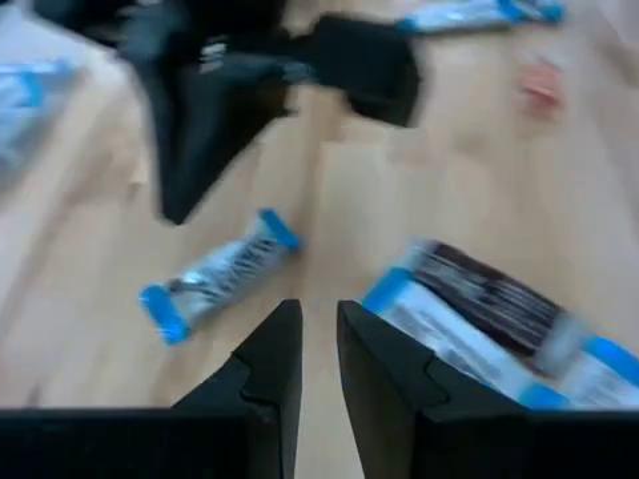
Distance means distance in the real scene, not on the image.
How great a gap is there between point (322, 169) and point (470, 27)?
20.5cm

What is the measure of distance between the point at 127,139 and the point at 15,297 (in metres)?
0.142

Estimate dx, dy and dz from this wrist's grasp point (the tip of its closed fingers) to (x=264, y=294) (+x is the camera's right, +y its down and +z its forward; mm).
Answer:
(-31, 10, 124)

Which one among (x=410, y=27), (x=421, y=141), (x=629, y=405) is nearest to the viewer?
(x=629, y=405)

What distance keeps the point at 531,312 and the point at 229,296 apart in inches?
5.84

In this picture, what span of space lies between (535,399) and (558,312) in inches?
1.83

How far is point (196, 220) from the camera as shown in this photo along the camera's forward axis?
0.267m

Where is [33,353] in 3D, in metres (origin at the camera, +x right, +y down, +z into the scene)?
(-0.154, 0.061, 0.217)

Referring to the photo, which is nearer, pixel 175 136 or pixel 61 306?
pixel 175 136

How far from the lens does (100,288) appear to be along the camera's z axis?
0.240 m

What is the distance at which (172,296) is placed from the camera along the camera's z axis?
0.724 ft

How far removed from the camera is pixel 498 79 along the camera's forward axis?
338 millimetres

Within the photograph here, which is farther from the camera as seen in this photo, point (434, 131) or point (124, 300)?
point (434, 131)

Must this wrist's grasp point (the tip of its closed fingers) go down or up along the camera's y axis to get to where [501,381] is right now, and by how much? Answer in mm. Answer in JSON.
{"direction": "down", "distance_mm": 40}

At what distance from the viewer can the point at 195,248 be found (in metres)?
0.254

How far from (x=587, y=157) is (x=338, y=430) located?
228mm

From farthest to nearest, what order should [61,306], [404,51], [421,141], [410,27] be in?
[410,27] > [421,141] > [61,306] > [404,51]

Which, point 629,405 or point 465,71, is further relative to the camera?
point 465,71

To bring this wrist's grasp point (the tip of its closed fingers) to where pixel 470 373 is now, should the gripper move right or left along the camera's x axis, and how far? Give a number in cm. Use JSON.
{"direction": "right", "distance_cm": 6.4}

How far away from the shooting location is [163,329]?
0.709 feet

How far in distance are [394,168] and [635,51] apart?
8.68 inches

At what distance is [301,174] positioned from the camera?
28.8 cm

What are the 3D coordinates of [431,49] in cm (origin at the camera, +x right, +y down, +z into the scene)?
(9.2, -15.7, 36.5)

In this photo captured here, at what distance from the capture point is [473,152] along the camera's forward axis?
292 millimetres

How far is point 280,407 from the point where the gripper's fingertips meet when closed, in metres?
0.052

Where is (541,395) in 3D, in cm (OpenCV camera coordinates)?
(9.1, 6.5, 18.6)

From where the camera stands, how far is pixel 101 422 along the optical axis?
0.033 metres
